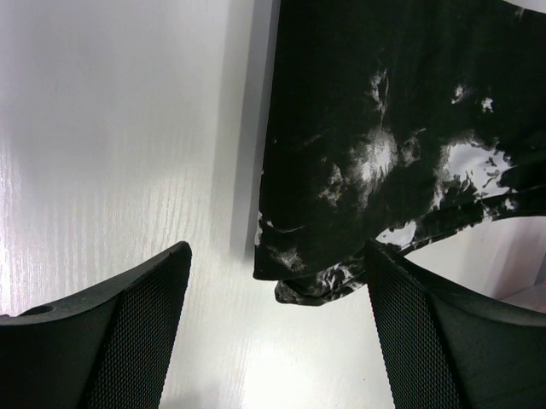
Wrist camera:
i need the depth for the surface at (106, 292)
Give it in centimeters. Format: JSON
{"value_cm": 8.8}
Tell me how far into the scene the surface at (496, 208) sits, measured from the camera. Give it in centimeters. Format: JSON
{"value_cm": 34.1}
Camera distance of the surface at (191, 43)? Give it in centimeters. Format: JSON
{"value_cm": 18.5}
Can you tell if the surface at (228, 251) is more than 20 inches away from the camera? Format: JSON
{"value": false}
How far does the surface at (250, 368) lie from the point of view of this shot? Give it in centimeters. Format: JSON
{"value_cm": 28.5}
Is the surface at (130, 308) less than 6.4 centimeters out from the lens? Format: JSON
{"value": false}
